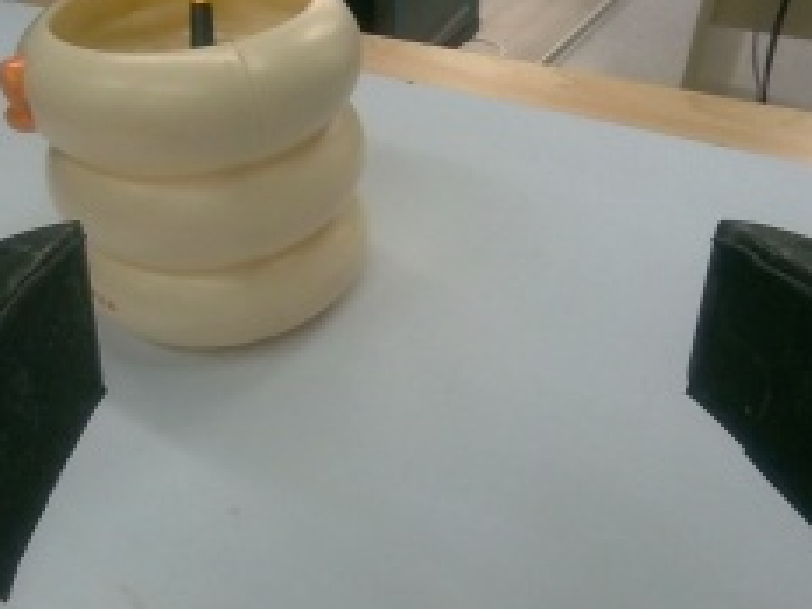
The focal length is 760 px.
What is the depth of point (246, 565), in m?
0.189
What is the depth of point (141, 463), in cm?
21.6
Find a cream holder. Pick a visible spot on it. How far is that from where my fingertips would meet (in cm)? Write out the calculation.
Where the fingertips would meet: at (401, 345), depth ~ 11.2 cm
Cream holder: at (204, 138), depth ~ 19.9 cm
Forward = object depth - fingertip depth = 19.9 - 11.2 = 8.7 cm
Right of the fingertips ~ -4.5 cm
Down from the fingertips ~ -4.8 cm
Distance = sqrt(forward**2 + right**2 + down**2) = sqrt(8.7**2 + (-4.5)**2 + (-4.8)**2) = 10.9 cm
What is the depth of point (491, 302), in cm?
26.3
